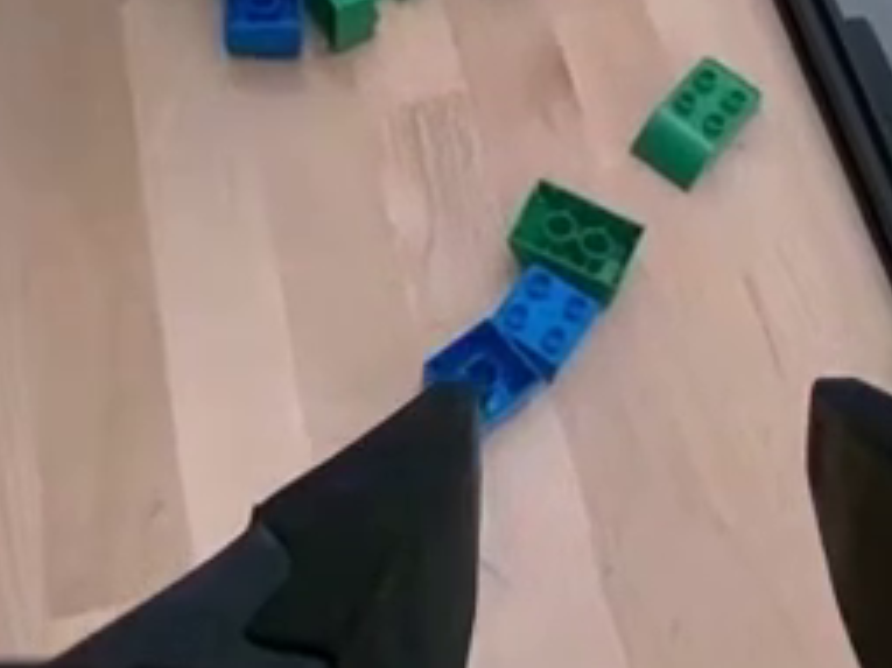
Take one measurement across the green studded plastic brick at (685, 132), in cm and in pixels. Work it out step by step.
Actual size ≈ 5.6 cm
Endpoints: (655, 167), (737, 76)
Apparent size = sqrt((737 - 655)^2 + (167 - 76)^2) = 122 px
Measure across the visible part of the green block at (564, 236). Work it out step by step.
Actual size ≈ 4.6 cm
Endpoints: (519, 214), (623, 266)
Apparent size = sqrt((623 - 519)^2 + (266 - 214)^2) = 116 px
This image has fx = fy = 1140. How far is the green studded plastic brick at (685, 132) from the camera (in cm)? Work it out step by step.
Distance from the camera = focal length * actual size / apparent size = 1140 * 5.6 / 122 = 52.3 cm
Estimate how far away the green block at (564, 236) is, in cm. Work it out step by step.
Distance from the camera = focal length * actual size / apparent size = 1140 * 4.6 / 116 = 45.2 cm
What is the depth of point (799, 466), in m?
0.446
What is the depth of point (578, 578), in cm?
41.2
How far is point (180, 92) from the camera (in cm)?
47.4
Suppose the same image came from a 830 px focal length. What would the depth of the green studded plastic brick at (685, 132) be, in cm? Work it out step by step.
Distance from the camera = focal length * actual size / apparent size = 830 * 5.6 / 122 = 38.1 cm
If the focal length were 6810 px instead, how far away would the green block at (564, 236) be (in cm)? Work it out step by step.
Distance from the camera = focal length * actual size / apparent size = 6810 * 4.6 / 116 = 270.1 cm
